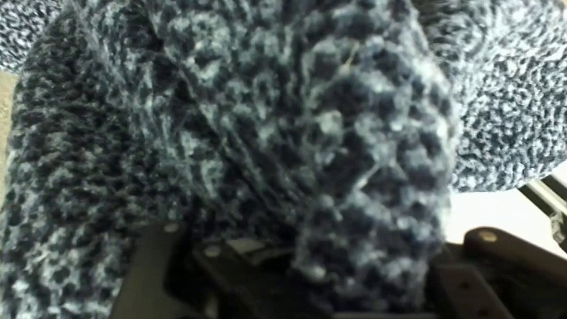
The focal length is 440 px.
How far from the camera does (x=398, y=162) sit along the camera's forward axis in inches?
4.18

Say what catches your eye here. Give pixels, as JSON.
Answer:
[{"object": "fleece", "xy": [293, 92]}]

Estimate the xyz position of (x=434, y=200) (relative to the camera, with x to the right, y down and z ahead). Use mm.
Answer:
(36, 10, 109)

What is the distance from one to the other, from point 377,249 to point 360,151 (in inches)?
0.91

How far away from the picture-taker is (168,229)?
12.5 cm

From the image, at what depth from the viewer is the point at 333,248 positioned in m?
0.105

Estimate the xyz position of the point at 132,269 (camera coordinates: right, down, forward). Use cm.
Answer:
(-3.7, 2.7, 10.8)

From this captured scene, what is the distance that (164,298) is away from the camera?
0.327 feet

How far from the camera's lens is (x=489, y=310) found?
94 millimetres

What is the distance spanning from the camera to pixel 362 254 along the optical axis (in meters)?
0.104

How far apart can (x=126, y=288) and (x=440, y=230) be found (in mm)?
77

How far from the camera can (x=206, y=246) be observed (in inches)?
4.73

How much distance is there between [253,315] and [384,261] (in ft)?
0.112

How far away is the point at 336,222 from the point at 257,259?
24 millimetres

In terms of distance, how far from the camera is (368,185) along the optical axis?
105 mm
